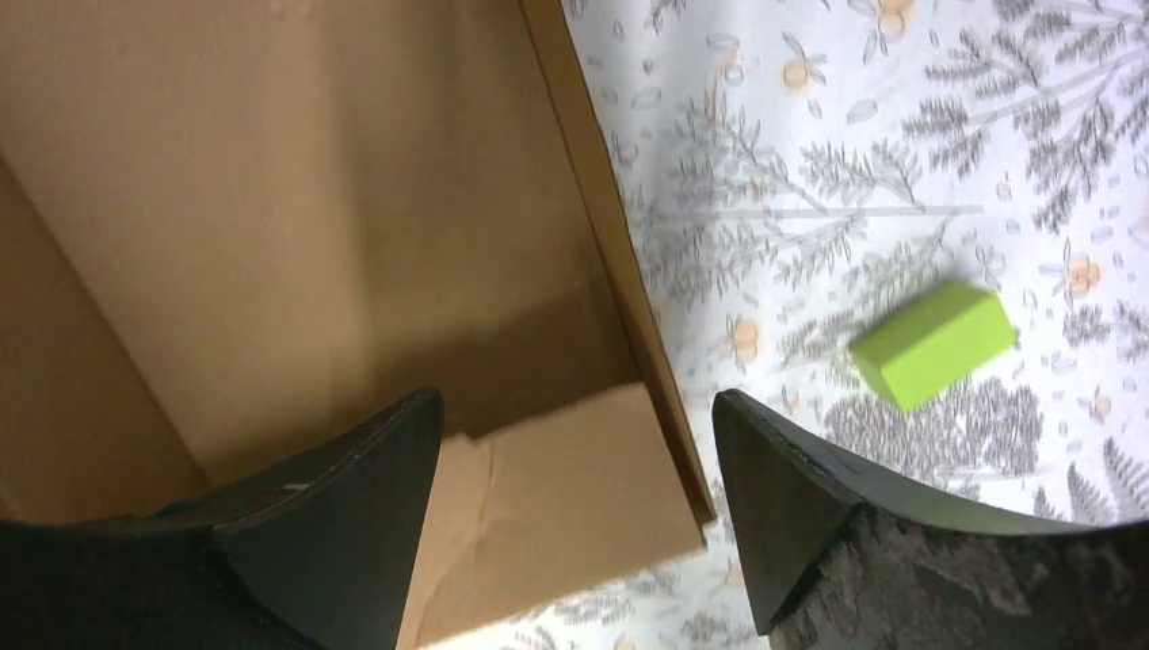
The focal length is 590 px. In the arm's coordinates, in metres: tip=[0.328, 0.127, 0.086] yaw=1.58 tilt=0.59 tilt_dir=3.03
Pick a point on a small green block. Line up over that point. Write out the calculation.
Small green block: at (947, 332)
Going straight down, the gripper lands at: (562, 319)
Gap right in the image ≈ 0.144 m
Gap up in the image ≈ -0.004 m
Image right, in the arm's axes = (cos(yaw), sin(yaw)) = (cos(1.58), sin(1.58)) = (-0.009, 1.000)
Image up, in the arm's axes = (-sin(yaw), cos(yaw)) = (-1.000, -0.009)
Move = gap right × image right + gap up × image up = 0.144 × (-0.009, 1.000) + (-0.004) × (-1.000, -0.009) = (0.003, 0.144) m
New position = tip + move = (0.328, 0.127) + (0.003, 0.144) = (0.331, 0.271) m
Length of the move = √(0.003² + 0.144²) = 0.144 m
Lined up before the move (within 0.02 m)? 0.144 ≥ 0.02, so no
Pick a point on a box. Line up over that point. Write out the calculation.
Box: at (313, 222)
Going straight down, the gripper lands at: (562, 319)
Gap right in the image ≈ -0.088 m
Gap up in the image ≈ 0.039 m
Image right, in the arm's axes = (cos(yaw), sin(yaw)) = (cos(1.58), sin(1.58)) = (-0.009, 1.000)
Image up, in the arm's axes = (-sin(yaw), cos(yaw)) = (-1.000, -0.009)
Move = gap right × image right + gap up × image up = -0.088 × (-0.009, 1.000) + 0.039 × (-1.000, -0.009) = (-0.038, -0.088) m
New position = tip + move = (0.328, 0.127) + (-0.038, -0.088) = (0.290, 0.039) m
Length of the move = √((-0.038)² + (-0.088)²) = 0.096 m
Lined up before the move (within 0.02 m)? 0.096 ≥ 0.02, so no
